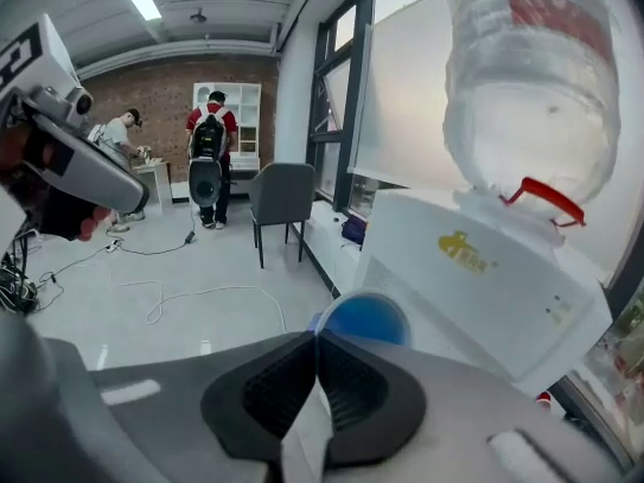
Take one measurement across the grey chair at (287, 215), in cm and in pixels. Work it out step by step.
Real size ~ 38.7 cm
Endpoints: (252, 215), (310, 215)
Size in the image = 310 - 252 = 58 px
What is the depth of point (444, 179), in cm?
73.9
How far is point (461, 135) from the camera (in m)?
0.17
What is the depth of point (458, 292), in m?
0.14
